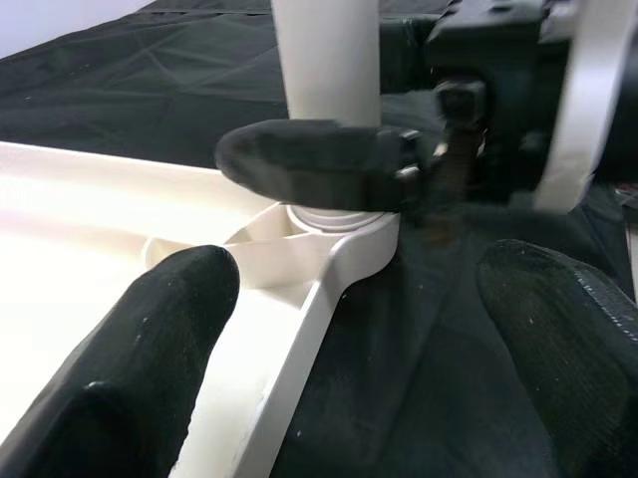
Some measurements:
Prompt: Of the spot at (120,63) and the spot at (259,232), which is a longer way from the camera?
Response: The spot at (120,63)

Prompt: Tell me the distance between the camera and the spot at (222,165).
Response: Around 5.3 in

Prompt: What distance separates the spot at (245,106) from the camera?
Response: Around 12.6 in

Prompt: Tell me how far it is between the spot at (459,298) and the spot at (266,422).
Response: Around 3.9 in

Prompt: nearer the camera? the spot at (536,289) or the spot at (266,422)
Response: The spot at (536,289)

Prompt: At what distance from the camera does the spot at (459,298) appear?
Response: Around 7.0 in

